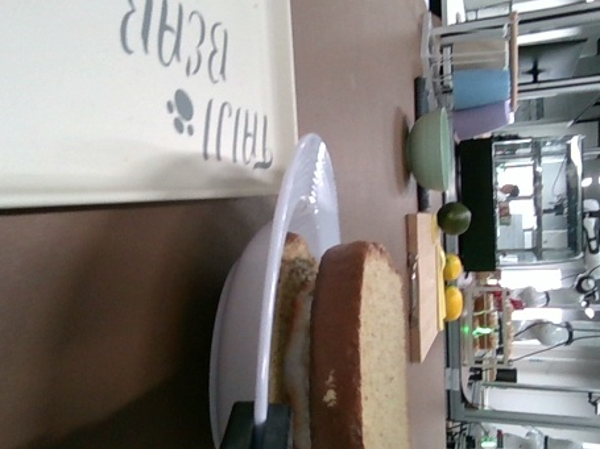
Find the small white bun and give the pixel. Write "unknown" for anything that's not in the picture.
unknown
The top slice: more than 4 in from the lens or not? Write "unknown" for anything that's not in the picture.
yes
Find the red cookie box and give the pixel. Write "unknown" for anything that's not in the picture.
unknown
